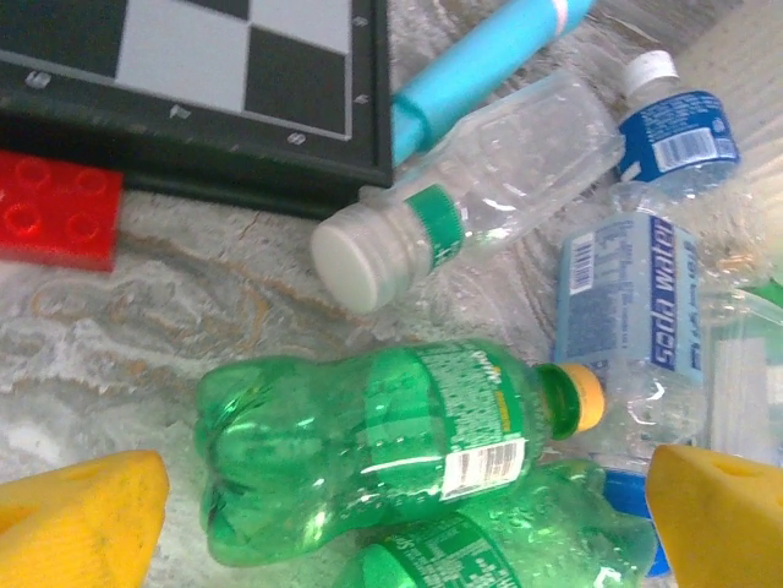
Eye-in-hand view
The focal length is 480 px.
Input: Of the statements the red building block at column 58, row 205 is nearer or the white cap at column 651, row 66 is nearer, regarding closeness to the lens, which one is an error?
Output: the white cap is nearer
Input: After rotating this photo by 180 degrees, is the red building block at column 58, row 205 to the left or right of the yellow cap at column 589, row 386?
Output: right
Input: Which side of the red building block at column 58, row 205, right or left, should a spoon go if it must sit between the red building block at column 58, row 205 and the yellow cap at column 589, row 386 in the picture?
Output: right
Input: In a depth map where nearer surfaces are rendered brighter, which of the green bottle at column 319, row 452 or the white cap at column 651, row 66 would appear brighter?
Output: the green bottle
